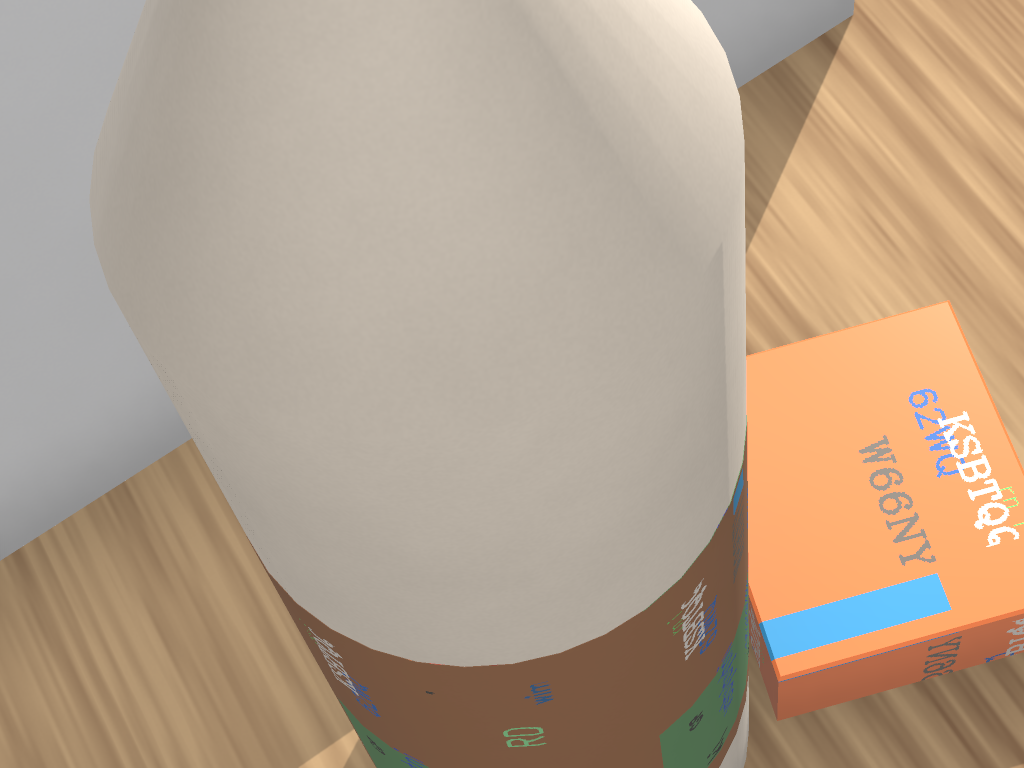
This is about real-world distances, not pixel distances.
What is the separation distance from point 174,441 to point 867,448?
0.18 meters

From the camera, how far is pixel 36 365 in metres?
0.44

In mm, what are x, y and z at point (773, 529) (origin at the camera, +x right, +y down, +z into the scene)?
(61, 34, 442)

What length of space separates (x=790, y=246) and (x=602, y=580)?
248 mm

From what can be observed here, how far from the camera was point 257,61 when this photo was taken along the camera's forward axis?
0.21m

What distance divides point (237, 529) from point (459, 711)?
0.18 meters

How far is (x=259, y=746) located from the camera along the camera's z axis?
18.12 inches

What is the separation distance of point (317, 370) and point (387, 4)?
4.8cm

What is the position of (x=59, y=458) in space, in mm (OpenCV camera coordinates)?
(-114, 19, 476)

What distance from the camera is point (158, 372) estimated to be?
25.2cm

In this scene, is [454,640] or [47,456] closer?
[454,640]

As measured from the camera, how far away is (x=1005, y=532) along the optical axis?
0.43 metres

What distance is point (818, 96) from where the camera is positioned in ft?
1.76

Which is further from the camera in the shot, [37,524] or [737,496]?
[37,524]

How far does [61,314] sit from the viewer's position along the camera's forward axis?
1.430ft

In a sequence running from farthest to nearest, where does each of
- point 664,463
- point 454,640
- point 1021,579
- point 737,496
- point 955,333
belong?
point 955,333
point 1021,579
point 737,496
point 454,640
point 664,463

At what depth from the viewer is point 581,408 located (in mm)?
236

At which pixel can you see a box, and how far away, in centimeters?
(879, 512), 44.1 centimeters
